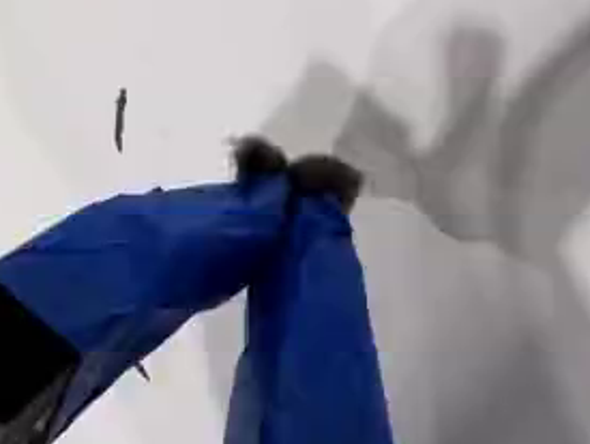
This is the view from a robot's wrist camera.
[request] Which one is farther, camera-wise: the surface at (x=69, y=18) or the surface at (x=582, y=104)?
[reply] The surface at (x=69, y=18)
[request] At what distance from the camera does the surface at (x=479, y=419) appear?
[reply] Around 17.6 cm
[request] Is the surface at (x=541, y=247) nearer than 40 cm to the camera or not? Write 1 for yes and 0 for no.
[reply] 1
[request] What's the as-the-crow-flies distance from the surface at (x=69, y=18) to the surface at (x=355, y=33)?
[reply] Around 6.5 cm
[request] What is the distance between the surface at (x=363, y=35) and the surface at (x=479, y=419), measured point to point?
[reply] Around 6.7 cm
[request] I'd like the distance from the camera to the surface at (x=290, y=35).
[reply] Around 18.4 cm
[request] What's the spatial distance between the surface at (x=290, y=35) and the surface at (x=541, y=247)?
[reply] Around 5.6 cm
